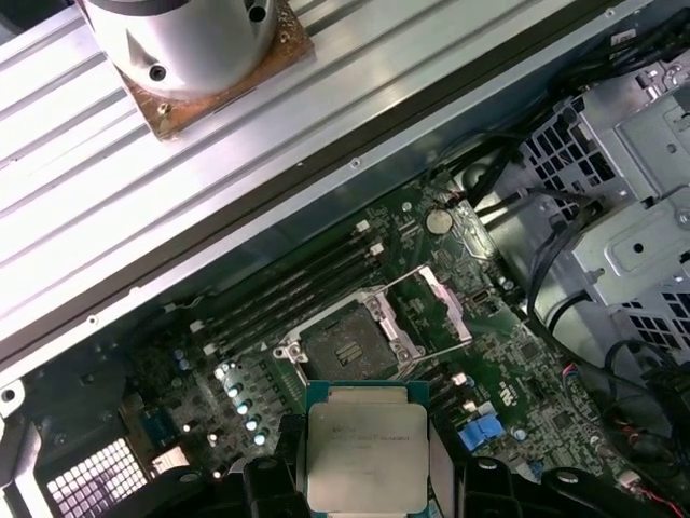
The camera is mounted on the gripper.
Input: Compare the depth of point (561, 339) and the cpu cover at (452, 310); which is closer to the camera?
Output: the cpu cover at (452, 310)
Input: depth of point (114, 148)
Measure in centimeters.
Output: approximately 37.2 centimeters
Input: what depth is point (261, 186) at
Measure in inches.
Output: approximately 7.6 inches
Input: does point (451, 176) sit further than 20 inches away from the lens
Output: no
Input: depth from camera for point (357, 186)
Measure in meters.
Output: approximately 0.261 meters
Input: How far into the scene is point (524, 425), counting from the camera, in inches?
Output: approximately 12.9 inches
